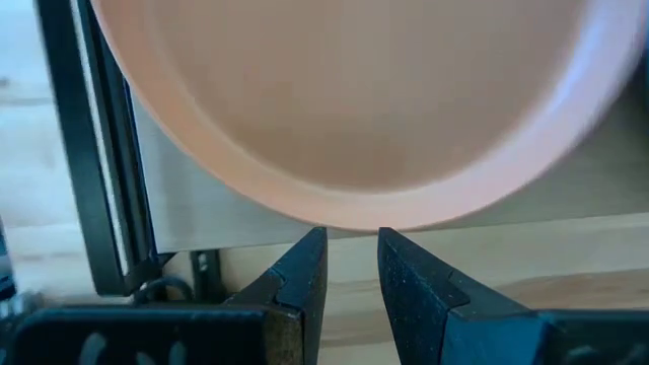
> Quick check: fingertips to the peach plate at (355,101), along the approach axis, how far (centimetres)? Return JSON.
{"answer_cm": 4.9}
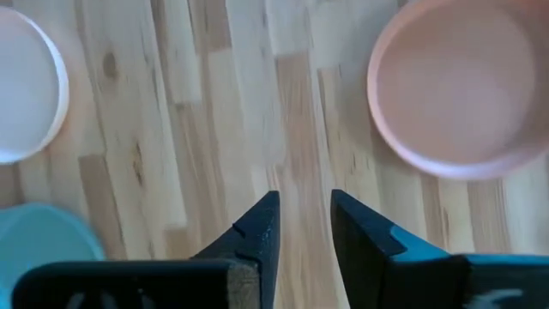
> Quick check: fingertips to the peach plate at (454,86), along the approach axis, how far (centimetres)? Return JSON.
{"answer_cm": 18.9}
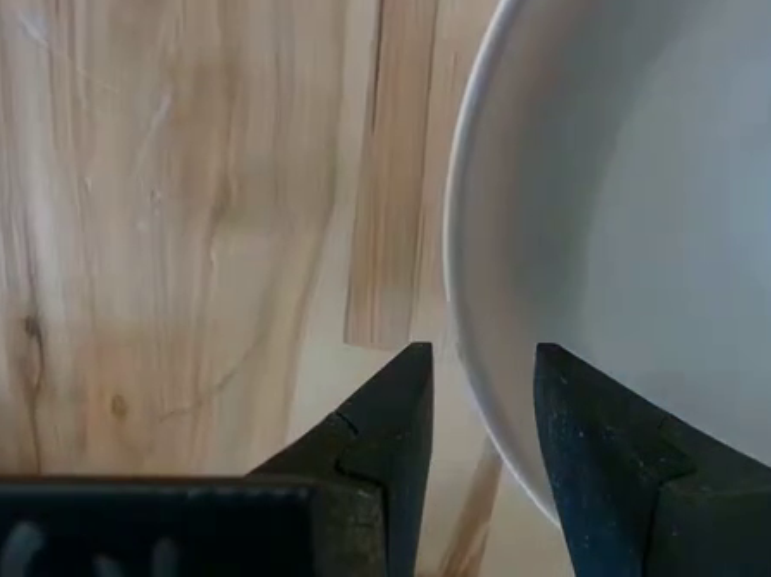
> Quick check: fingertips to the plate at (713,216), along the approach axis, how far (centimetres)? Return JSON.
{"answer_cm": 2.4}
